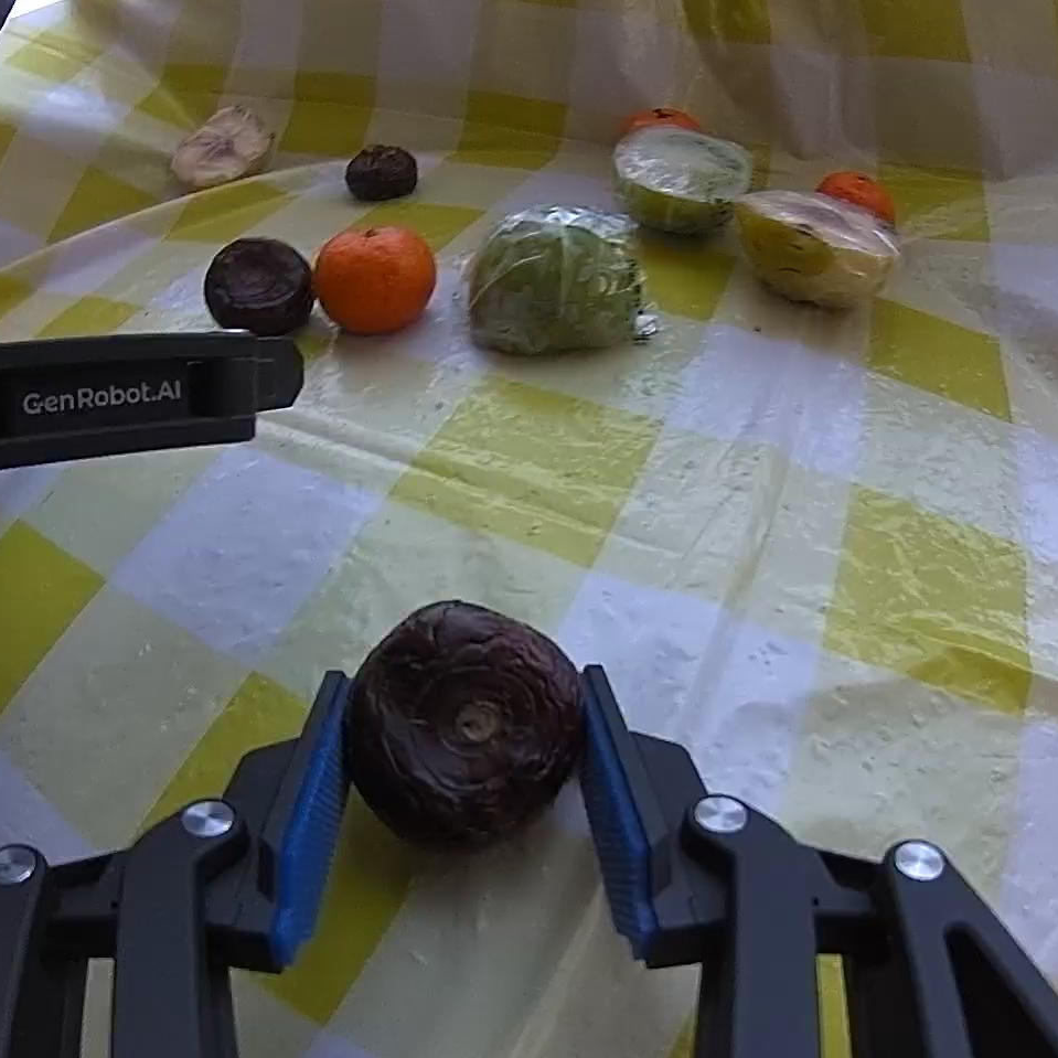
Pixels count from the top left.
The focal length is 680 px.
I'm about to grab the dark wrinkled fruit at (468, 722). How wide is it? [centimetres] 4.1
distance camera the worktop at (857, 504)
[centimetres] 15.9
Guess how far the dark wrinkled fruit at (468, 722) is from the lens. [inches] 4.1
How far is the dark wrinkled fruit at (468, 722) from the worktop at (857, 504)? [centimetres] 12.2
